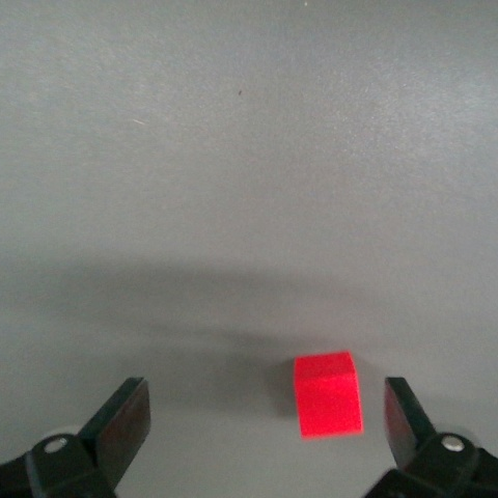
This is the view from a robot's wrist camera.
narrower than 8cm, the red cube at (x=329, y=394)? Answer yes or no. yes
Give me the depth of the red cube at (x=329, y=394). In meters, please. 0.226m
